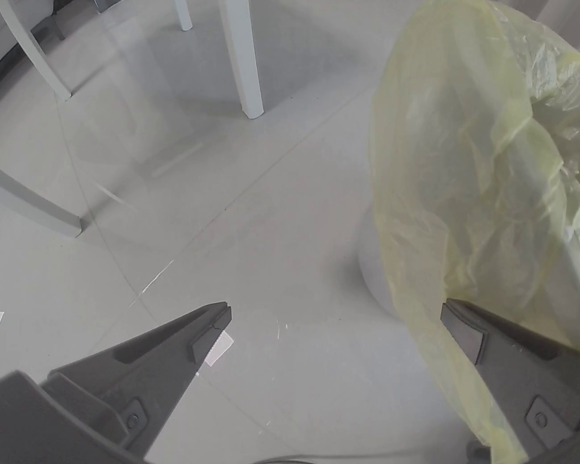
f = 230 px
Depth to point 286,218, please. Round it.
Roughly 30 cm
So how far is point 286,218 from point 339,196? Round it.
Roughly 8 cm
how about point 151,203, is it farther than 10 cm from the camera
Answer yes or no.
Yes
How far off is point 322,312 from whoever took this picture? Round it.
Roughly 27 cm
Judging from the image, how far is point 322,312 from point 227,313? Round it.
Roughly 18 cm
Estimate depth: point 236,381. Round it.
Roughly 25 cm
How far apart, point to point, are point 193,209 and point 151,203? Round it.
Roughly 7 cm
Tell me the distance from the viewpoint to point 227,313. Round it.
Roughly 11 cm
